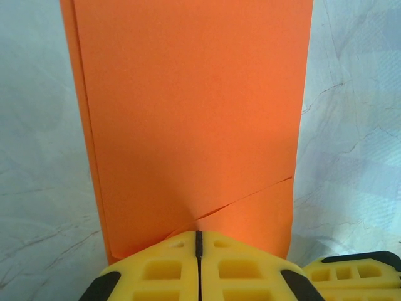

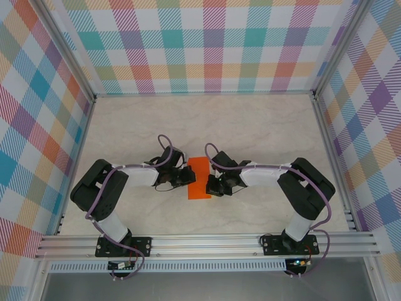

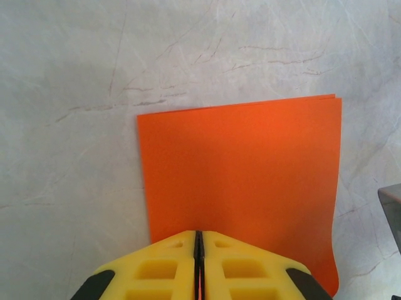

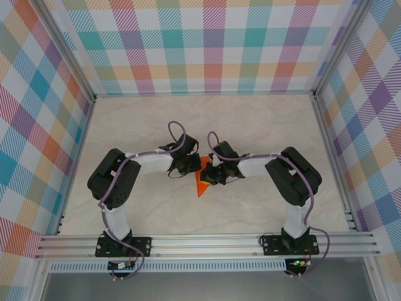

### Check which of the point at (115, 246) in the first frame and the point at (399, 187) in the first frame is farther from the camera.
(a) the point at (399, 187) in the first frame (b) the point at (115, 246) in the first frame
(a) the point at (399, 187) in the first frame

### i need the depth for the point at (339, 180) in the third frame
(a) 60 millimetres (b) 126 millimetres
(b) 126 millimetres

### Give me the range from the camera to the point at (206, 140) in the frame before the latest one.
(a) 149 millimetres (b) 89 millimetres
(b) 89 millimetres

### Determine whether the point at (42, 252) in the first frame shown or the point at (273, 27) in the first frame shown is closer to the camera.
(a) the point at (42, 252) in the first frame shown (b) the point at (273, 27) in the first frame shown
(a) the point at (42, 252) in the first frame shown

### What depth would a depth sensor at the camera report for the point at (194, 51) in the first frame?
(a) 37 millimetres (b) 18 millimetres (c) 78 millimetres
(c) 78 millimetres

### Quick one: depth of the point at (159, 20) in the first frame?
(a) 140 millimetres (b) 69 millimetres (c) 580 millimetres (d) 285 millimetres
(b) 69 millimetres

